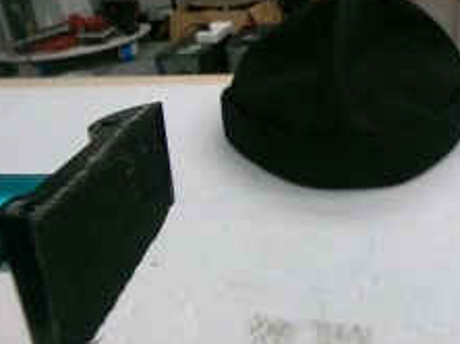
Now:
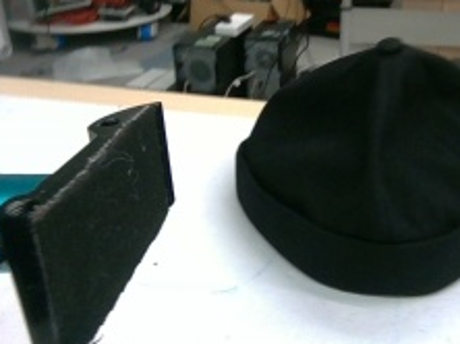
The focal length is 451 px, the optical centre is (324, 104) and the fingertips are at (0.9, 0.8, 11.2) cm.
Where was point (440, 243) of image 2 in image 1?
[401, 135]
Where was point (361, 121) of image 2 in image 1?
[326, 47]
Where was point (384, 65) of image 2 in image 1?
out of view
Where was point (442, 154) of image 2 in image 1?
[402, 72]
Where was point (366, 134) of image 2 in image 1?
[331, 55]
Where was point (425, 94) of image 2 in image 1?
[383, 25]
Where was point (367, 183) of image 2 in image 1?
[334, 92]
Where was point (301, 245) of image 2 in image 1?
[281, 153]
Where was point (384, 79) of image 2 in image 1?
[342, 8]
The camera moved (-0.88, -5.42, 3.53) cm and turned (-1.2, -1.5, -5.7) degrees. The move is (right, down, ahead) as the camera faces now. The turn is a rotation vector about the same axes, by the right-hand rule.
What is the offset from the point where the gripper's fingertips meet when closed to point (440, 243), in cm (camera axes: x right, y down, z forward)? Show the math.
Match in image 1: (401, 135)
Lens distortion: small
Without the rotation = (401, 135) rotated by (1.2, 1.5, 5.7) degrees = (410, 134)
Shift in y = 134 − 243 = -109 px
Pixels from centre = 134 − 104 = 30 px
Depth = (focal length × move down − pixels from centre × move ahead) ÷ shift = (451 × (-5.42) − 30 × 3.53) ÷ (-109) = (-2444.42 − 105.9) ÷ (-109) = -2550.32 ÷ (-109) = 23.4 cm
Right of the camera = (x − centre x) × depth ÷ focal length = (440 − 324) × 23.4 ÷ 451 = 6.0 cm
Down from the camera = (y − centre y) × depth ÷ focal length = (243 − 104) × 23.4 ÷ 451 = 7.2 cm
From the fingertips = (right, down, depth) − fingertips = (6.0, 7.2, 23.4) − (0.9, 0.8, 11.2) = (5.1, 6.4, 12.2) cm
Is that point where the fingertips would close? no
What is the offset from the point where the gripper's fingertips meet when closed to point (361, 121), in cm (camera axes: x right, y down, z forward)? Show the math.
Match in image 1: (326, 47)
Lens distortion: small
Without the rotation = (326, 47) rotated by (1.2, 1.5, 5.7) degrees = (344, 38)
Shift in y = 38 − 121 = -83 px
Pixels from centre = 38 − 104 = -66 px
Depth = (focal length × move down − pixels from centre × move ahead) ÷ shift = (451 × (-5.42) − (-66) × 3.53) ÷ (-83) = (-2444.42 − (-232.98)) ÷ (-83) = -2211.44 ÷ (-83) = 26.6 cm
Right of the camera = (x − centre x) × depth ÷ focal length = (361 − 324) × 26.6 ÷ 451 = 2.2 cm
Down from the camera = (y − centre y) × depth ÷ focal length = (121 − 104) × 26.6 ÷ 451 = 1.0 cm
From the fingertips = (right, down, depth) − fingertips = (2.2, 1.0, 26.6) − (0.9, 0.8, 11.2) = (1.3, 0.2, 15.4) cm
Is that point where the fingertips would close? no
